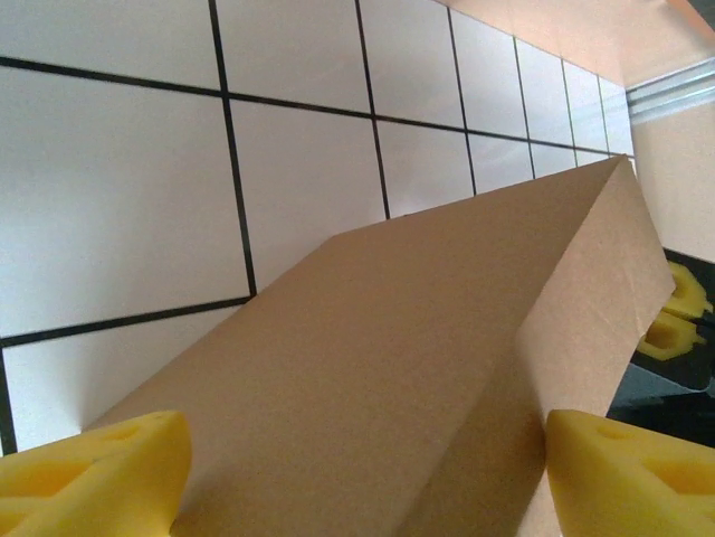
> Estimate the real-world distance between the spot at pixel <649, 461> and the spot at pixel <150, 365>. In inches, please. A rough figure will do. Answer in JSON.
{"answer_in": 7}
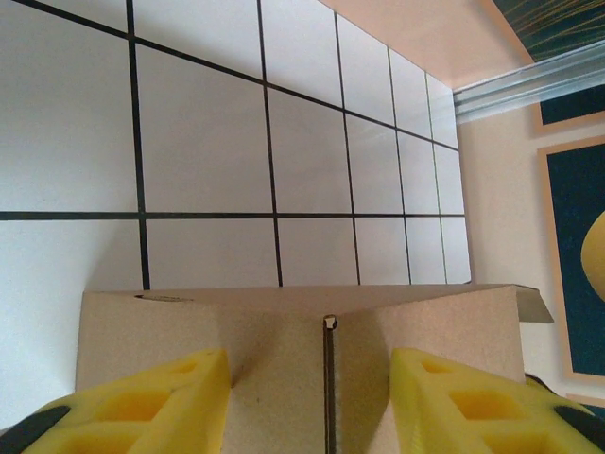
> Estimate the real-world distance between the spot at pixel <440, 413> and the spot at pixel <218, 127>. In inches, please. A rough figure will do. Answer in JSON.
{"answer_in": 9}
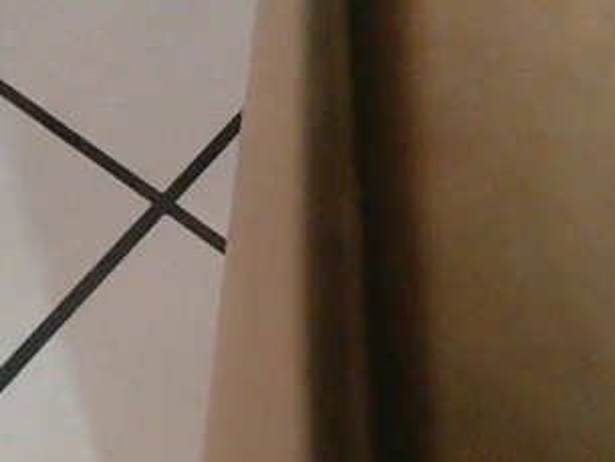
> Estimate the real-world distance between the spot at pixel <93, 231> and the spot at pixel <198, 295>. In inches, please. A rough figure will do. Answer in JSON.
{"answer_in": 1}
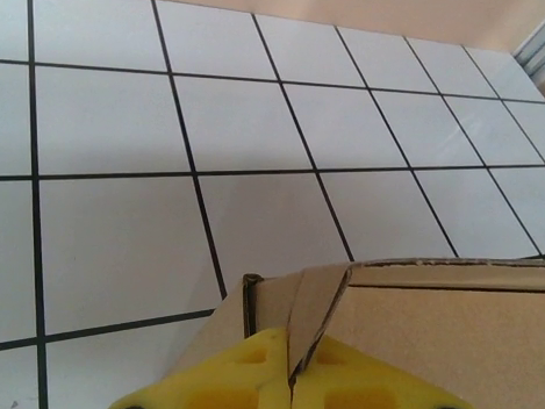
> Estimate the real-world distance between the spot at pixel <345, 313> and the spot at pixel <95, 163>. In inches, please. A rough figure will do. Answer in JSON.
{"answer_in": 9}
